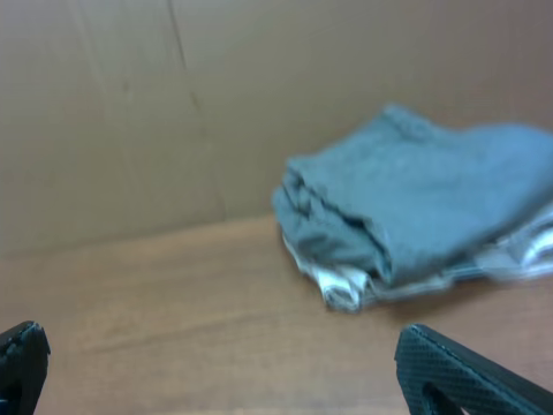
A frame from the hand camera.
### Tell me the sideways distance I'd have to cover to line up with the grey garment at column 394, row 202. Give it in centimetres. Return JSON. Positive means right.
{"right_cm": 17.7}

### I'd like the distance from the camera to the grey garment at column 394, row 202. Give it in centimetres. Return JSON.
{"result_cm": 38.6}

